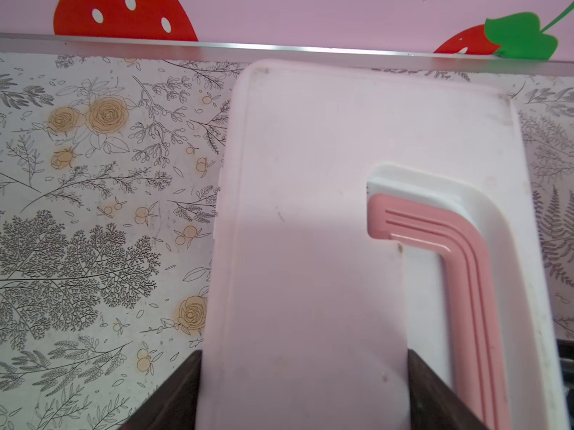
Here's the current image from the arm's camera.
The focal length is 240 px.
**Where does the pink handle sit laterally compared with the fingertips? Reply in plain English.**
About 5.2 cm to the right, I think.

**Estimate the vertical offset, in the end effector's frame, from the end-effector axis to the pink handle. Reply in plain English.**
Shift 4.1 cm up to line up.

**How much more forward travel do the fingers need to be level with the pink handle? Reply in plain English.**
2.9 cm more.

